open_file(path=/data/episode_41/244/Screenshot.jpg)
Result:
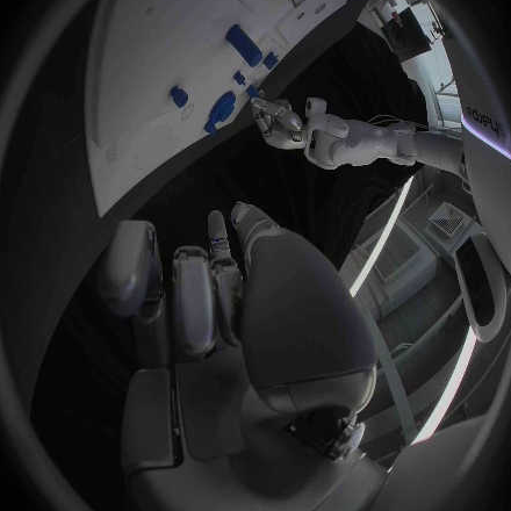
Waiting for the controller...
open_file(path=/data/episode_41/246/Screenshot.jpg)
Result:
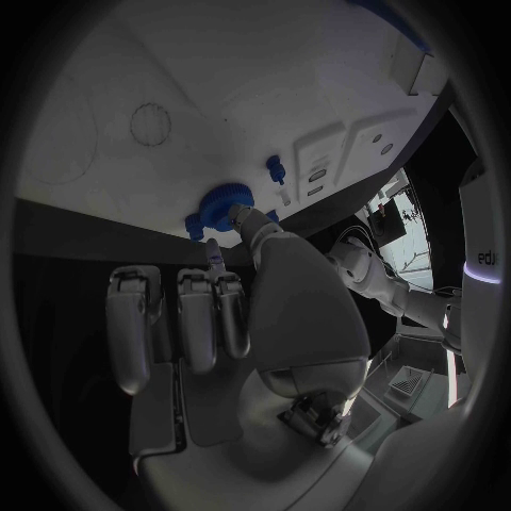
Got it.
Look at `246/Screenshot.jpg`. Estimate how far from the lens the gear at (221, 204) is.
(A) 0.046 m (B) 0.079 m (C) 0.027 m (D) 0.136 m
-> (D)
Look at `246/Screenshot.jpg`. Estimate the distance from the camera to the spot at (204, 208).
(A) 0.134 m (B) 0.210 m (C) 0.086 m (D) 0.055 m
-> (A)
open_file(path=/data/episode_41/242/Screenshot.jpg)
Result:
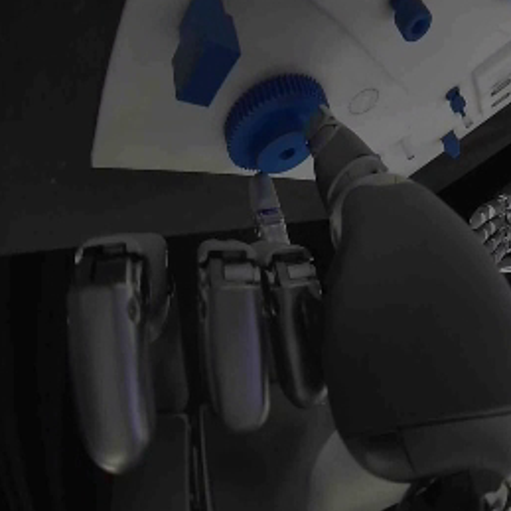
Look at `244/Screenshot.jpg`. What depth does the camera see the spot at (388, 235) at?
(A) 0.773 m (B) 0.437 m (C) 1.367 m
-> (C)
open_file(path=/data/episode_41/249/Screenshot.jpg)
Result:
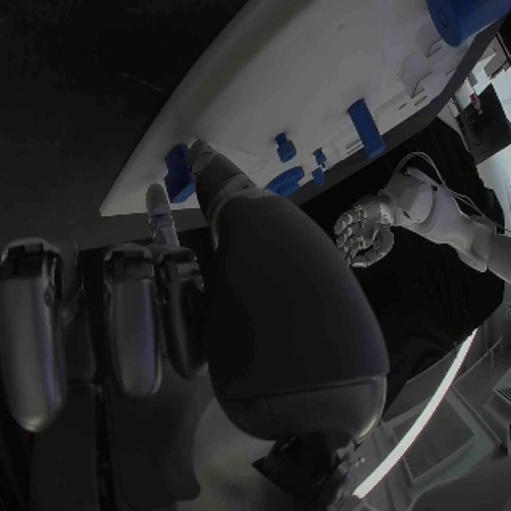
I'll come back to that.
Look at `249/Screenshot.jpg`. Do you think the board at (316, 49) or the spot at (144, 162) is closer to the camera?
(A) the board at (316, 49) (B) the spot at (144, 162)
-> (A)
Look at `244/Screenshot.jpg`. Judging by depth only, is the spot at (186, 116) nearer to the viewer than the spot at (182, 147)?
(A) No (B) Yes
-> (B)
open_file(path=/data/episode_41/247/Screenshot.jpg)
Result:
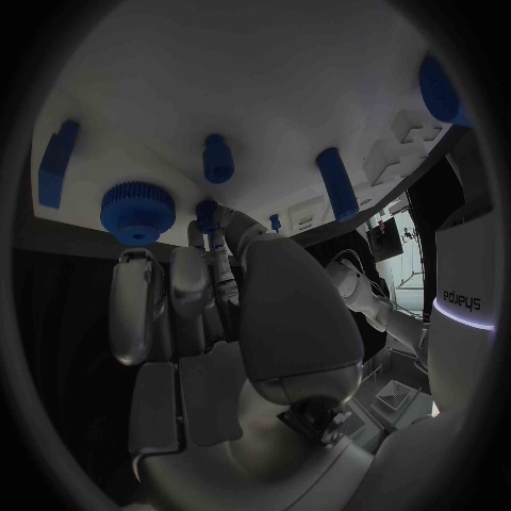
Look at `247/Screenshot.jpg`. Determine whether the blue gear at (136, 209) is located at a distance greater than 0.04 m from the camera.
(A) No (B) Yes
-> (B)
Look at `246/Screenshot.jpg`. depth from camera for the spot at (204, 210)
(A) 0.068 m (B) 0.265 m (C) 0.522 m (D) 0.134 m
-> (D)
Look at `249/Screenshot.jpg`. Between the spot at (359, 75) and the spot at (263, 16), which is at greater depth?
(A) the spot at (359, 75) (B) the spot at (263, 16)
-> (A)
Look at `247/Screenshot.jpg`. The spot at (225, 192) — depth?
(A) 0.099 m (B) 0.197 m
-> (A)
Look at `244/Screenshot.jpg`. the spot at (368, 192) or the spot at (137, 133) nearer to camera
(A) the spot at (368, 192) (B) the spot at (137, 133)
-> (B)
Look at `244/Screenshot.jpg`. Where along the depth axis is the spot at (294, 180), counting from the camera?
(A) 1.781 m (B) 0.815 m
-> (B)
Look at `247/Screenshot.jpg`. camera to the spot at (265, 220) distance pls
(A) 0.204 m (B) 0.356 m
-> (A)
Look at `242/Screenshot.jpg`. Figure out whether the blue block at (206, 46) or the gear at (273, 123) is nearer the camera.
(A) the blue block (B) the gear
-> (A)
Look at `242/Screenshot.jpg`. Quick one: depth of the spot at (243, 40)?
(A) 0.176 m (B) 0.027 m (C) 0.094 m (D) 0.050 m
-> (C)
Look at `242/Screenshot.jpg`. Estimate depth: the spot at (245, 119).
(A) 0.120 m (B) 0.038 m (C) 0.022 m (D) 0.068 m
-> (A)
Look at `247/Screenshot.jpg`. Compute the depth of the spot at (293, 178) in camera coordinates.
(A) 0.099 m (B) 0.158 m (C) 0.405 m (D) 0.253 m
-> (A)
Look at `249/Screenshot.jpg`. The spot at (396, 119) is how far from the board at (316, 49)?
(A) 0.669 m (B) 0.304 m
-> (B)
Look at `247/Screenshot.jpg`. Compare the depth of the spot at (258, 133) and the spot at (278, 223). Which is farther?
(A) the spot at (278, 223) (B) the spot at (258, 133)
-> (A)
